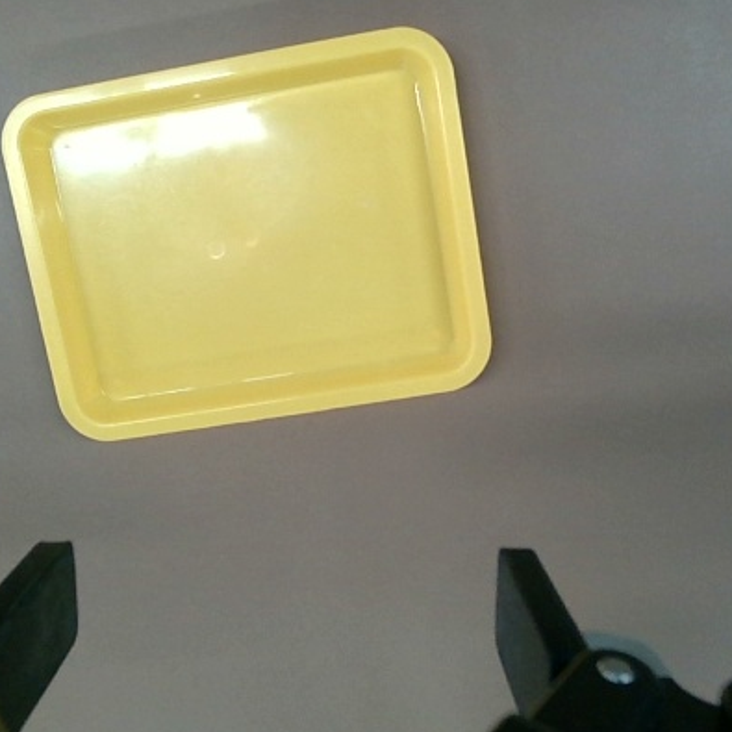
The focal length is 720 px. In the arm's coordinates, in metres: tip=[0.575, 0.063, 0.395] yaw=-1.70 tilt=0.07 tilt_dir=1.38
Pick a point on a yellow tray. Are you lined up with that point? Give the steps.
Yellow tray: pixel (247, 227)
Spot straight below the gripper: (356, 318)
Offset right in the image ≈ -0.083 m
Offset up in the image ≈ 0.073 m
Image right, in the arm's axes = (cos(yaw), sin(yaw)) = (cos(-1.70), sin(-1.70)) = (-0.129, -0.992)
Image up, in the arm's axes = (-sin(yaw), cos(yaw)) = (0.992, -0.129)
Move = offset right * image right + offset up * image up = -0.083 * (-0.129, -0.992) + 0.073 * (0.992, -0.129) = (0.083, 0.073) m
Goal = tip + move = (0.575, 0.063) + (0.083, 0.073) = (0.658, 0.136) m
Distance to move = sqrt(0.083^2 + 0.073^2) = 0.111 m
Lined up (within 0.02 m)? 0.111 >= 0.02, so no
